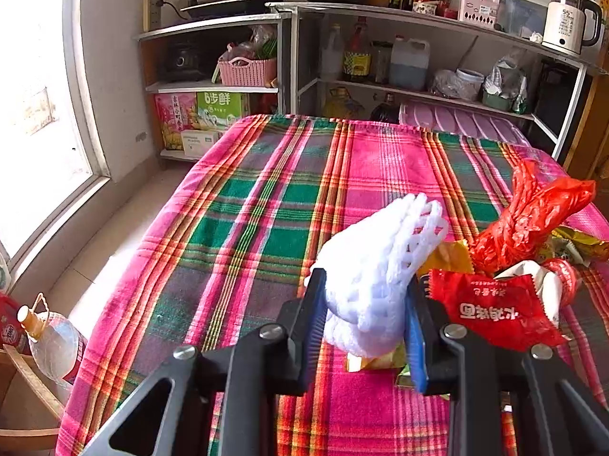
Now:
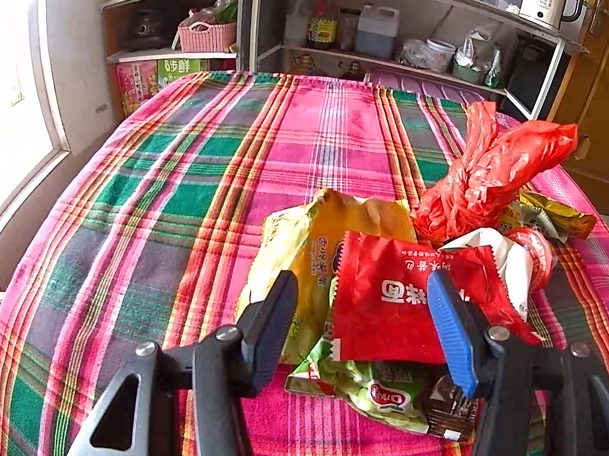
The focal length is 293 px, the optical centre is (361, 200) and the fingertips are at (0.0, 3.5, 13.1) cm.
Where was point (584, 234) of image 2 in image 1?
[605, 258]
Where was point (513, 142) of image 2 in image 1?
[548, 197]
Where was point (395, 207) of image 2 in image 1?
[457, 246]
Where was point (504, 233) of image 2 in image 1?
[540, 263]
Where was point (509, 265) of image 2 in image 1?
[545, 287]
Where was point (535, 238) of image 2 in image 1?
[563, 266]
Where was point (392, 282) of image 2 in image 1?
[466, 304]
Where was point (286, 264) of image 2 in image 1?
[383, 295]
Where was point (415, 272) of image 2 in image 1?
[481, 296]
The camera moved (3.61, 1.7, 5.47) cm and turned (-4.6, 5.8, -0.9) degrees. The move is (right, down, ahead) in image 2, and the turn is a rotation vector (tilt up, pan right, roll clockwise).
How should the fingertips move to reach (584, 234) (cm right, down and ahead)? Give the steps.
Same point in image 1: (605, 258)
Lens distortion: too large to triangulate
Depth ≈ 22.0 cm
Right of the camera ≈ 21.5 cm
Down from the camera ≈ 3.3 cm
Offset = (right, down, depth) - fingertips = (21.5, 3.3, 22.0) - (0.0, 3.5, 13.1) = (21.5, -0.2, 8.9) cm
Between the fingers? no
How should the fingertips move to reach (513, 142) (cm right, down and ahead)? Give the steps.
Same point in image 1: (548, 197)
Lens distortion: too large to triangulate
Depth ≈ 15.1 cm
Right of the camera ≈ 8.8 cm
Down from the camera ≈ -3.4 cm
Offset = (right, down, depth) - fingertips = (8.8, -3.4, 15.1) - (0.0, 3.5, 13.1) = (8.8, -6.9, 2.0) cm
Between the fingers? no
